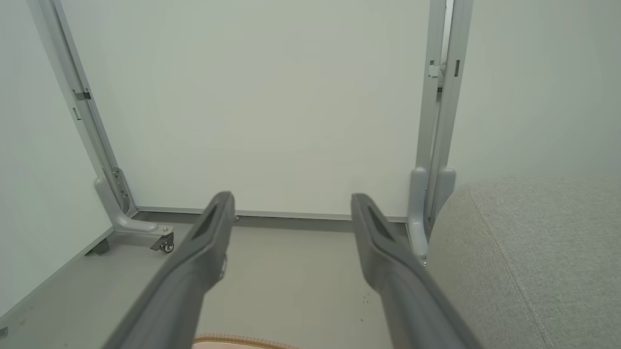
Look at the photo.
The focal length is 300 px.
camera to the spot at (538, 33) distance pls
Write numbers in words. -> Sixty-six centimetres
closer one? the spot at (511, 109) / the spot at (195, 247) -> The spot at (195, 247)
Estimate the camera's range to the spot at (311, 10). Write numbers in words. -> Seventy-one centimetres
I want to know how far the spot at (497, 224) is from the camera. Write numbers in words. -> Forty-one centimetres
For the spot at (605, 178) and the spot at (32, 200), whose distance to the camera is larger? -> The spot at (32, 200)
